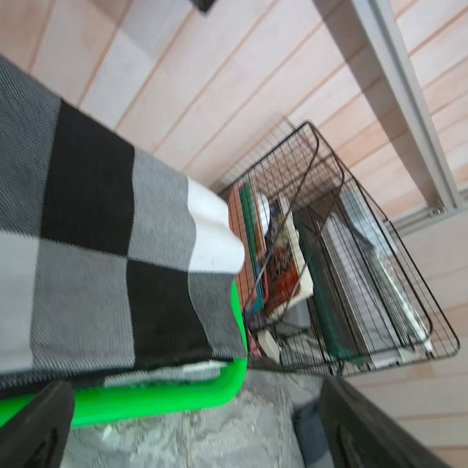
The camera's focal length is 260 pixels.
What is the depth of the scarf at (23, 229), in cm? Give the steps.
Actual size ≈ 22.6 cm
Endpoints: (2, 57), (42, 382)
Apparent size = √((42 − 2)² + (382 − 57)²) = 327 px
Distance from the camera = focal length × actual size / apparent size = 260 × 22.6 / 327 = 18.0 cm
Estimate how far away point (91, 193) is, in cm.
23.9
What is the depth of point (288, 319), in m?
0.45
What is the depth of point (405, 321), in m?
0.42
